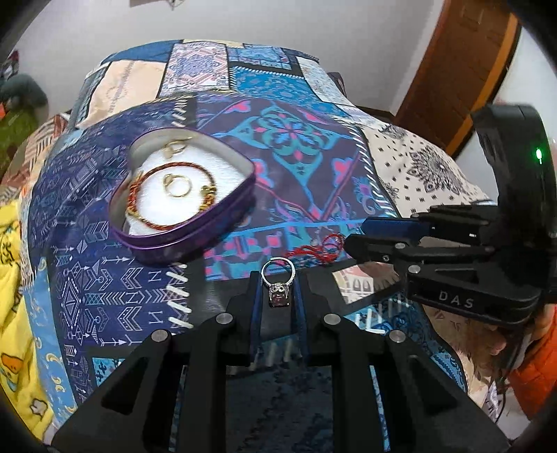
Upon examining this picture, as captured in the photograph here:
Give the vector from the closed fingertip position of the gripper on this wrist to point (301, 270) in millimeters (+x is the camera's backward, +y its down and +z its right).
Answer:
(-11, -4, 15)

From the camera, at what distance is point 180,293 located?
0.363 feet

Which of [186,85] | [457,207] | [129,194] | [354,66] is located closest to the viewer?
[129,194]

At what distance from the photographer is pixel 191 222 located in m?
0.109

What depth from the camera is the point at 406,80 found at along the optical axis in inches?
57.33

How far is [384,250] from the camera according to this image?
13.5cm

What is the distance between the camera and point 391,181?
23.8cm

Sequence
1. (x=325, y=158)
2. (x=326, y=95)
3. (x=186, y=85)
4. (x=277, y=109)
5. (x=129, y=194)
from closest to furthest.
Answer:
(x=129, y=194)
(x=325, y=158)
(x=277, y=109)
(x=186, y=85)
(x=326, y=95)

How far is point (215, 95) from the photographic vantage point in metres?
0.222

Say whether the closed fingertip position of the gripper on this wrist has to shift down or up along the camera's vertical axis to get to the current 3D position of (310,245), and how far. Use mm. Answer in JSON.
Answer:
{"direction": "up", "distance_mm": 19}

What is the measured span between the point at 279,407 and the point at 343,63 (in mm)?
1857

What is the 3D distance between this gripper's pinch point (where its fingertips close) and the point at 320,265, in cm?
3.5

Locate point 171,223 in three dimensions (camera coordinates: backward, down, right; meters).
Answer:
(-0.117, -0.001, -0.065)

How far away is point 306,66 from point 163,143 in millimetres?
638

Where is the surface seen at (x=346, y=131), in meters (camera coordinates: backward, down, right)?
(-0.237, -0.114, 0.083)

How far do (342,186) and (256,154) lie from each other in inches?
3.45

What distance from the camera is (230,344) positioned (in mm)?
67

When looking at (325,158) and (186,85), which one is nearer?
(325,158)

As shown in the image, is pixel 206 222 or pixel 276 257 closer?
pixel 206 222

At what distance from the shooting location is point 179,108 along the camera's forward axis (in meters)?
0.185

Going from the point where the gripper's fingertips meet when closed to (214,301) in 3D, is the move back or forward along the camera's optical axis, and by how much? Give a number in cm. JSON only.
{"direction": "back", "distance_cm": 1.8}

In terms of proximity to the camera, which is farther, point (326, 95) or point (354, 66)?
point (354, 66)

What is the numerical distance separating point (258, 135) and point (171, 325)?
0.566 feet

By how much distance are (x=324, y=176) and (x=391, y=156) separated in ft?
0.402

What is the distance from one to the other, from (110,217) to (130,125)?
0.413 ft

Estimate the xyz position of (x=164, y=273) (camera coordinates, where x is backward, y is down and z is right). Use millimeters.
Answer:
(-117, 30, -72)

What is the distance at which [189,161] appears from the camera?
14.7 cm
